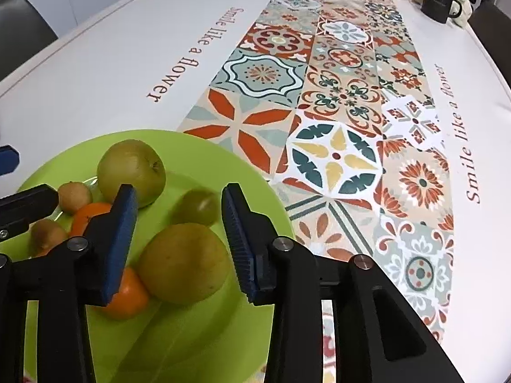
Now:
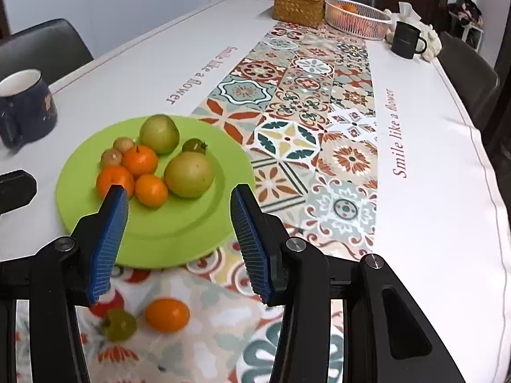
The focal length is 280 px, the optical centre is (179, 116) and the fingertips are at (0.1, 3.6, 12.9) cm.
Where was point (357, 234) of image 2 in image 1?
[431, 310]
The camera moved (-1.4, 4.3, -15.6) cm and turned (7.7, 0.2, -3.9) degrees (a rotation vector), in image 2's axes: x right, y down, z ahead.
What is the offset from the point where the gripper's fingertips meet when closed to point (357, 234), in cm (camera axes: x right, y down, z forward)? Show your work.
Same point in image 1: (431, 310)
Lens distortion: too large to triangulate
Estimated depth ~ 23.7 cm
Right of the camera ~ 19.3 cm
Down from the camera ~ 12.7 cm
From the fingertips = (right, down, depth) - fingertips = (19.3, 12.7, 23.7) - (0.1, 3.6, 12.9) = (19.2, 9.1, 10.8) cm
If I closed now, would that point be between the fingertips? no
